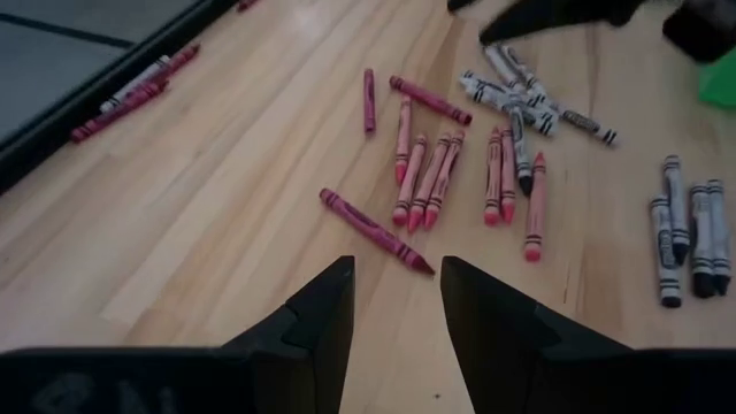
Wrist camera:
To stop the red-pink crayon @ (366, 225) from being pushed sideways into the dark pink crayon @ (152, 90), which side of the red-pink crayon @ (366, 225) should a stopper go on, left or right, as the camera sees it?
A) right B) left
B) left
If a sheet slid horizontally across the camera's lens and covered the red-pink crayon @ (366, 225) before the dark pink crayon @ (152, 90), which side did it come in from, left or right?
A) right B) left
A) right
